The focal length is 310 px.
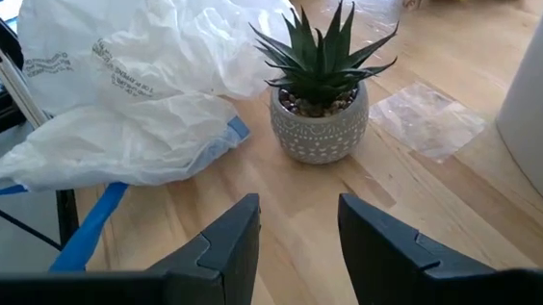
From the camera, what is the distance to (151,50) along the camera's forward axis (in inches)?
11.71

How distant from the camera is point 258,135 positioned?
0.353 m

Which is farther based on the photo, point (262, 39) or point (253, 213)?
point (262, 39)

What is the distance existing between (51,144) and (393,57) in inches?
15.67

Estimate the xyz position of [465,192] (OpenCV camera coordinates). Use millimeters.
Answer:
(167, 35, 265)

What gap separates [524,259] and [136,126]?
34.6 cm

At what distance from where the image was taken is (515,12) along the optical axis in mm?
391

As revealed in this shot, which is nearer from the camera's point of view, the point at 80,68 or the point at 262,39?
the point at 262,39

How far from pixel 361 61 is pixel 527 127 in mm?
147

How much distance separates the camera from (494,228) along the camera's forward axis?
9.57 inches

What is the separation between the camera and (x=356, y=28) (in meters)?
0.437

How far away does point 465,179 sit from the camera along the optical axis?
272 mm

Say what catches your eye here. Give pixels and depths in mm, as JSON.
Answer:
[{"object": "potted plant", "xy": [322, 88], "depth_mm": 258}]

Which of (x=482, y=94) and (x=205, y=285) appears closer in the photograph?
(x=205, y=285)

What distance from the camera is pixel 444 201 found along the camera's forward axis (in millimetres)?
265

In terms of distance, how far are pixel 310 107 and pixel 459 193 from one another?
14.9cm

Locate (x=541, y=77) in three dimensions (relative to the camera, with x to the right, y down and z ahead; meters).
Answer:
(0.199, -0.055, 0.227)

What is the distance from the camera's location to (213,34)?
1.024 ft
